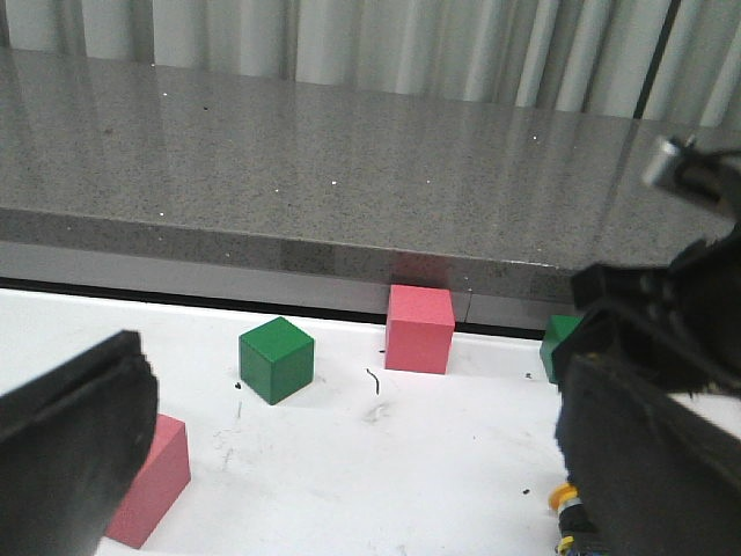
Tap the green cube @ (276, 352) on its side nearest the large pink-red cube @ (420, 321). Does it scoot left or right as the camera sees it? Left.
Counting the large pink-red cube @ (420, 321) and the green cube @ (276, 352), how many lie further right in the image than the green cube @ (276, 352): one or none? One.
